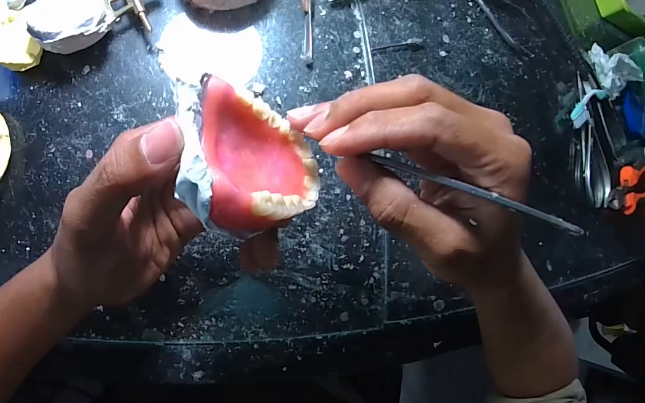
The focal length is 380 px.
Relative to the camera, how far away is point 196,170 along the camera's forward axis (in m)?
0.111

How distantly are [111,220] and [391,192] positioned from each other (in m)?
0.108

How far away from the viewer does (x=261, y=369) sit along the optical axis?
253 mm

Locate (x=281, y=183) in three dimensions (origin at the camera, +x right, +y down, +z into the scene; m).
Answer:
(-0.017, -0.008, 0.159)

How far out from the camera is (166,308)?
23.7cm

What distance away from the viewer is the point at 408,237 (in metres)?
0.151

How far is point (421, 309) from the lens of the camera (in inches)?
11.37

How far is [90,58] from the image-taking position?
0.753 feet

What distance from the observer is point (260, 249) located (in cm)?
17.3

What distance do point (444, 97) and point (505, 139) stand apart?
31 millimetres

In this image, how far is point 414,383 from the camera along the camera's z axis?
3.473 ft

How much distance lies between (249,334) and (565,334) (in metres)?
0.249

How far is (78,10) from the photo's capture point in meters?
0.194

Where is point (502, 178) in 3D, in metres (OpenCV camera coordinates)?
(0.075, -0.009, 0.143)

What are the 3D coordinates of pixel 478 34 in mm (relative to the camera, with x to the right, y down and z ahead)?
(161, -157, 323)
